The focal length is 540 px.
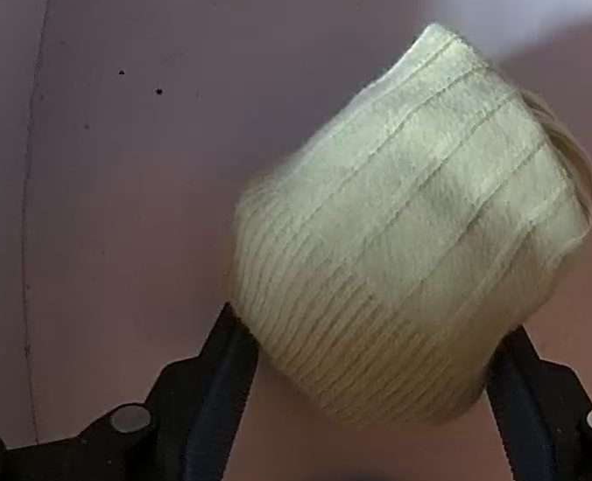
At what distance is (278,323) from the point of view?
10.1 cm

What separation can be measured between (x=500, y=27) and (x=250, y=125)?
0.081m

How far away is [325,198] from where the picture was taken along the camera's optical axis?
95mm

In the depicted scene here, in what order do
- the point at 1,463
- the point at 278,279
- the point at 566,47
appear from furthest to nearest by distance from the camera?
the point at 566,47 → the point at 278,279 → the point at 1,463

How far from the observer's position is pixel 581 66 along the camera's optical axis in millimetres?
145

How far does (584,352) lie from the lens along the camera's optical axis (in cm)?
15.2

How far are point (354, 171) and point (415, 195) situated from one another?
0.012 metres

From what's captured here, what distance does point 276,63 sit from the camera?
0.147 meters

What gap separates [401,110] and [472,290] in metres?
0.035

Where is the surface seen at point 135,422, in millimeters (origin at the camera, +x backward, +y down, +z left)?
(-78, 28, 25)

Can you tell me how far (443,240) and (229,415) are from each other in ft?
0.162

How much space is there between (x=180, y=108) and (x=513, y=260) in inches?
4.00

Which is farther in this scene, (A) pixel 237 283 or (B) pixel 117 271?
(B) pixel 117 271

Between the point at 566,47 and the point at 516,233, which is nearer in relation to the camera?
the point at 516,233

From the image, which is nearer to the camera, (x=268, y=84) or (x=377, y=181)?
(x=377, y=181)

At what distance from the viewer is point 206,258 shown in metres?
0.153

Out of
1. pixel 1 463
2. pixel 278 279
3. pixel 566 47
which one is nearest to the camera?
pixel 1 463

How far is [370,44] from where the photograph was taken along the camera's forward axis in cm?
14.6

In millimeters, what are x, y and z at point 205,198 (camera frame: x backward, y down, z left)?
(-151, -11, 26)

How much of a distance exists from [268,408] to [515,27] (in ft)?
0.455

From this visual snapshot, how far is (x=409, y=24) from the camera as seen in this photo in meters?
0.146

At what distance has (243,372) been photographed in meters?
0.104

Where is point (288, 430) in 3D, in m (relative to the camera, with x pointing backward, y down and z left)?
(-0.158, 0.058, 0.003)
